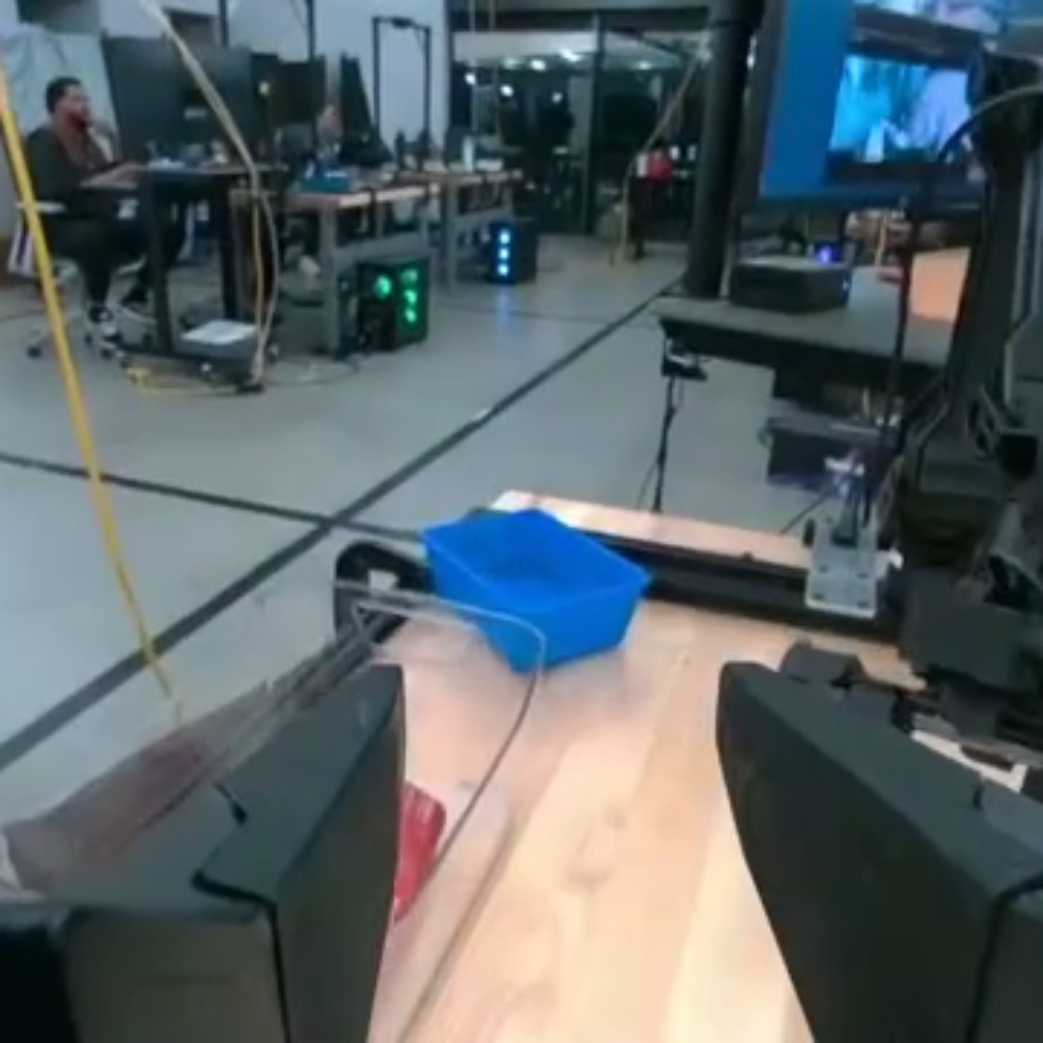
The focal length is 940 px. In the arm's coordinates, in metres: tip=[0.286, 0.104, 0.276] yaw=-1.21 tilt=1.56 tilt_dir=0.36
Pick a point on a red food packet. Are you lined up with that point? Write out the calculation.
Red food packet: pixel (421, 853)
Where the gripper would land if lowered vertically: below the image
Error right in the image ≈ -0.031 m
Error up in the image ≈ 0.278 m
Image right, in the arm's axes = (cos(yaw), sin(yaw)) = (cos(-1.21), sin(-1.21)) = (0.353, -0.936)
Image up, in the arm's axes = (-sin(yaw), cos(yaw)) = (0.936, 0.353)
Move = error right × image right + error up × image up = -0.031 × (0.353, -0.936) + 0.278 × (0.936, 0.353) = (0.249, 0.127) m
Target = tip + move = (0.286, 0.104) + (0.249, 0.127) = (0.535, 0.231) m
Distance to move = √(0.249² + 0.127²) = 0.280 m
Lined up (within 0.02 m)? 0.280 ≥ 0.02, so no
